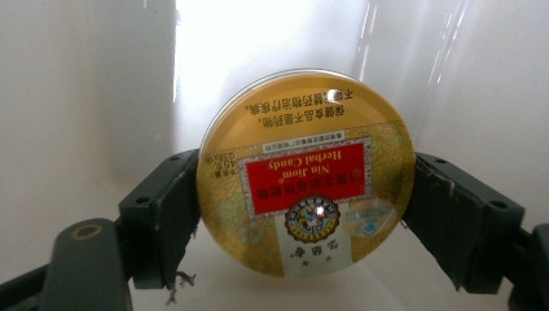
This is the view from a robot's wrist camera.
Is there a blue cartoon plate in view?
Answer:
no
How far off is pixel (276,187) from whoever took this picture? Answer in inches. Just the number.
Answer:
3.3
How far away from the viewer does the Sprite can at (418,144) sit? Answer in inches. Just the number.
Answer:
not in this picture
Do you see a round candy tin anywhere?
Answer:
yes
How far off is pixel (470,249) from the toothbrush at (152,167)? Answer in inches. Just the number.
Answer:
not in view
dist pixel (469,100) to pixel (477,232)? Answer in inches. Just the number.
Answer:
3.7
